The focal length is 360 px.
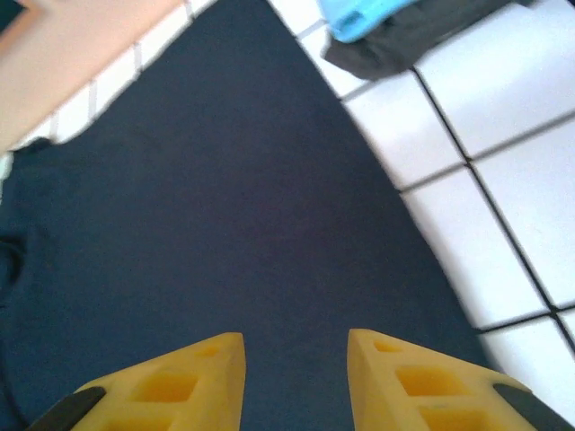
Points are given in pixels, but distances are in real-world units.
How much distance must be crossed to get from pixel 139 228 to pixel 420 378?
1.185 feet

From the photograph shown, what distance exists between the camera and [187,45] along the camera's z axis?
0.442 m

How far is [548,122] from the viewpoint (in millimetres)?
214

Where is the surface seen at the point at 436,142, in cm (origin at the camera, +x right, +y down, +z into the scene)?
(10.4, -5.4, 24.6)

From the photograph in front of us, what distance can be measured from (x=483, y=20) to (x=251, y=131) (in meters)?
0.206

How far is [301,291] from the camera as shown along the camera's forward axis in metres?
0.261

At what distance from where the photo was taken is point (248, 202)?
31.4cm

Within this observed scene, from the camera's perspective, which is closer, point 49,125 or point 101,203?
point 101,203

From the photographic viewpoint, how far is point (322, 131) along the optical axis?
29.7 centimetres

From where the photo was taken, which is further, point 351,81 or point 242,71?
point 242,71

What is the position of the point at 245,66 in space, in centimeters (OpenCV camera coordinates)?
(-4.4, -16.1, 37.3)

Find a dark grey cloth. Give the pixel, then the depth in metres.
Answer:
(404, 40), 0.259 metres

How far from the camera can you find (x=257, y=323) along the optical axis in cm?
27.1

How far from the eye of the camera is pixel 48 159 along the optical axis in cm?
50.9

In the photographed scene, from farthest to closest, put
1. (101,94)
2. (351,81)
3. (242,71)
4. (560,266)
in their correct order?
(101,94)
(242,71)
(351,81)
(560,266)

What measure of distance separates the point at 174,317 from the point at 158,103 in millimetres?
267

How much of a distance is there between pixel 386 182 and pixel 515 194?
0.259 feet

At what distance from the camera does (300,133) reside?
0.309 m
